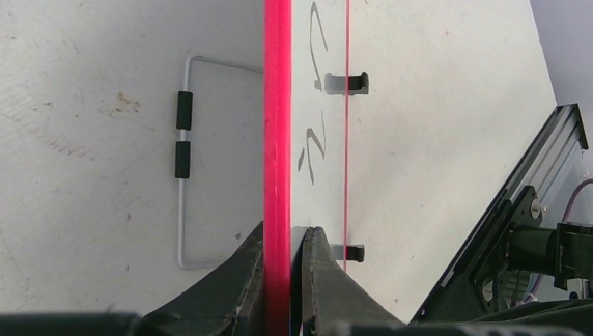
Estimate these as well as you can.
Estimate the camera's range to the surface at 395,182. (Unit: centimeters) The camera is 46.7 cm from the surface at 395,182.
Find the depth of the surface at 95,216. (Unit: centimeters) Approximately 28.4 cm.
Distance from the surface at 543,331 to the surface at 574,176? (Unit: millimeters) Roughly 867 mm in a straight line.
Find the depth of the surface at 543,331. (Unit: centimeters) I'd estimate 3.3 cm.
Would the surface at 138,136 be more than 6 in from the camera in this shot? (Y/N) Y
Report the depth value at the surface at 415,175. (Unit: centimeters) 48.7 cm.
